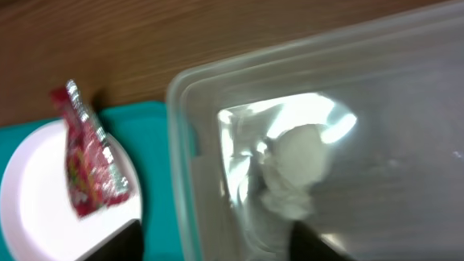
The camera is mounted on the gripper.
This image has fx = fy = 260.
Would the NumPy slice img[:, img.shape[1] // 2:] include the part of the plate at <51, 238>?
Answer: no
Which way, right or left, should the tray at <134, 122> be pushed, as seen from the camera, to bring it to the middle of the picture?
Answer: right
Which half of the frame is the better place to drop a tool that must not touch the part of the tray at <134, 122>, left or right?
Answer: right
